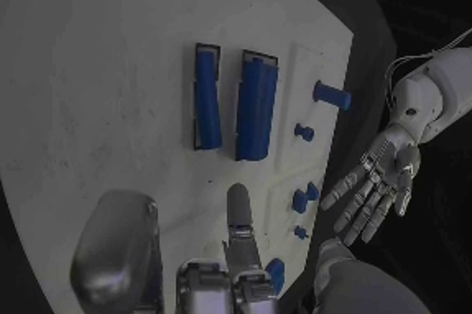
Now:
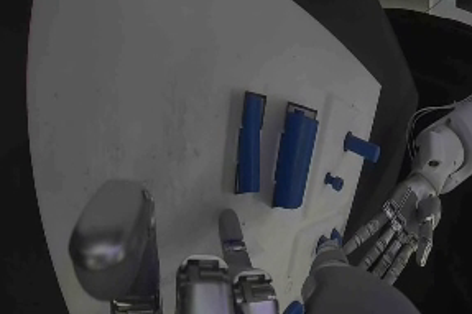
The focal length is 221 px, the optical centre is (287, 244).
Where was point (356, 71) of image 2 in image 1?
[323, 18]
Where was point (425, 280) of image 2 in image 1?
[405, 229]
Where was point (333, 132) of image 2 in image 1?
[300, 81]
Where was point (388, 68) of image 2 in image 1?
[361, 16]
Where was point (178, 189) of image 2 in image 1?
[136, 152]
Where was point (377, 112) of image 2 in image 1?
[350, 61]
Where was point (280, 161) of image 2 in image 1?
[241, 112]
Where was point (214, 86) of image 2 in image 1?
[166, 43]
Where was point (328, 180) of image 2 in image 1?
[298, 131]
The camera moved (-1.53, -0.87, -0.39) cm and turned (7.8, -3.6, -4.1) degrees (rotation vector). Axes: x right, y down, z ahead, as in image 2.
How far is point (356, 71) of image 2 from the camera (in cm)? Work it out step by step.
Match in image 1: (323, 18)
Lens distortion: too large to triangulate
Depth ≈ 25.2 cm
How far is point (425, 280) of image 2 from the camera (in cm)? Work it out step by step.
Match in image 1: (405, 229)
Lens distortion: too large to triangulate
Depth ≈ 82.8 cm
